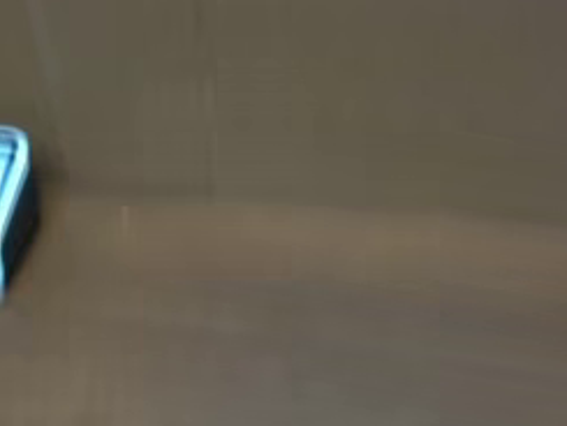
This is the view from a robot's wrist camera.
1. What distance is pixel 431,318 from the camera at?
61.0 cm
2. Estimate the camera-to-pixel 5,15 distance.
62.1 cm
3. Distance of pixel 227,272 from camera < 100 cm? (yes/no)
yes
